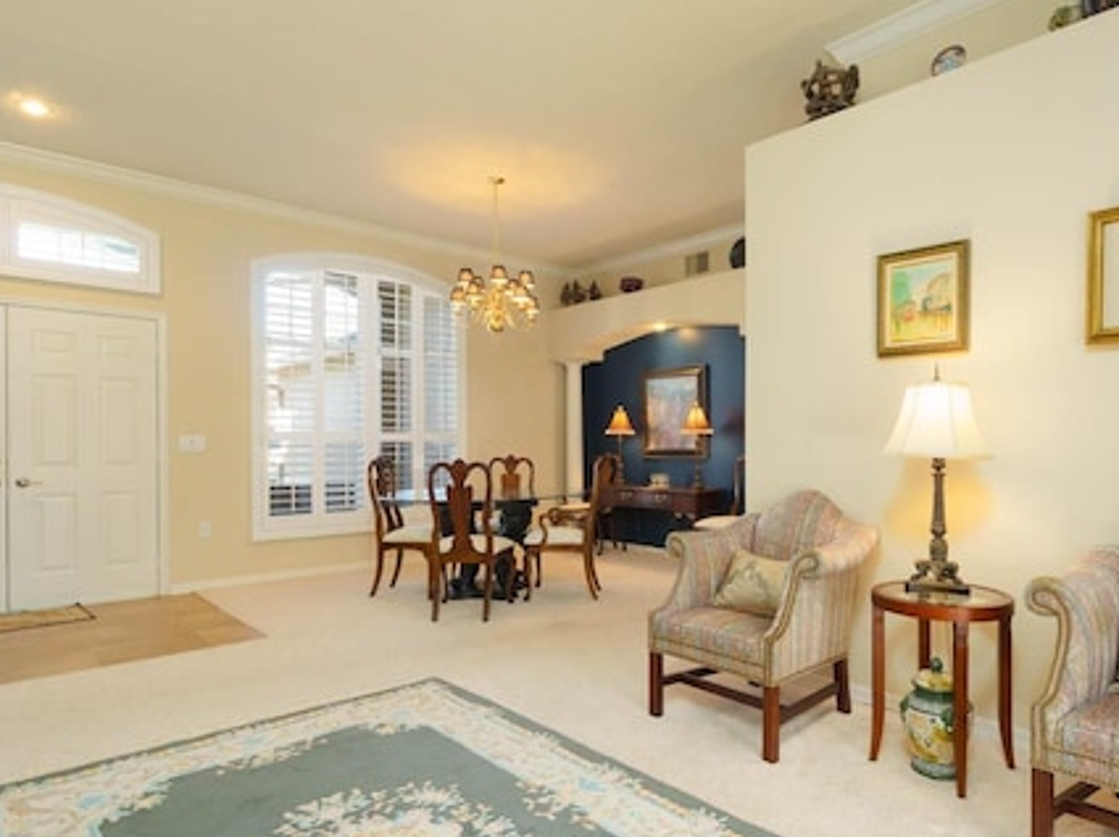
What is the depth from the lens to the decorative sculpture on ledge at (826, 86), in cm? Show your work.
Edge pixels: (819, 59), (819, 119)
Real span across the line of sight ≈ 28.4 cm
Span in pixels = 119 − 59 = 60 px
Focal length ≈ 730 px
Distance = focal length × real span / span in pixels = 730 × 28.4 / 60 = 345.5 cm
